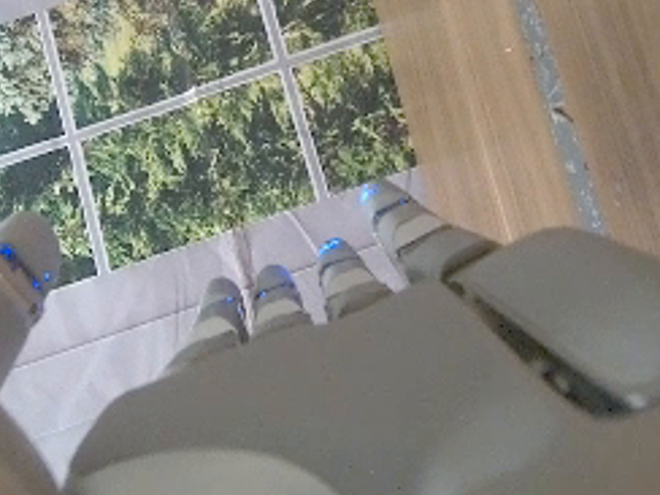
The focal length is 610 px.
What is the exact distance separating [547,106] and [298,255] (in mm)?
281

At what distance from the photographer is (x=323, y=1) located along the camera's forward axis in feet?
1.726

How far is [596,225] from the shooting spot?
10.35 inches

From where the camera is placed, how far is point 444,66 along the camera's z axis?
0.388 meters

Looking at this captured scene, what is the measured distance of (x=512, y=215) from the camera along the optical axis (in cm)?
34.4

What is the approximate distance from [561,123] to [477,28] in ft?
0.274

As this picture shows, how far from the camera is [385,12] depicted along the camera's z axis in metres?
0.495

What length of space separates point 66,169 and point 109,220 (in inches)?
2.30

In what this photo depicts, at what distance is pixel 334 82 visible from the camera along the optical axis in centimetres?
52.6

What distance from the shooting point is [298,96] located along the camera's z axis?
523 mm

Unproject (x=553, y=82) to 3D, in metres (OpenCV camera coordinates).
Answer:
(0.091, -0.064, 0.262)

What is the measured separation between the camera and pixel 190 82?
0.517 metres

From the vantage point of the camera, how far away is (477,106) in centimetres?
35.2

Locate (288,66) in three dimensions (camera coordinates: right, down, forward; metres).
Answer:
(-0.039, -0.148, 0.523)

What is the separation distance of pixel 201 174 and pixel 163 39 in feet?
0.391

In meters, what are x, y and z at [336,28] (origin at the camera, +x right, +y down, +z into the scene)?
(0.003, -0.179, 0.526)
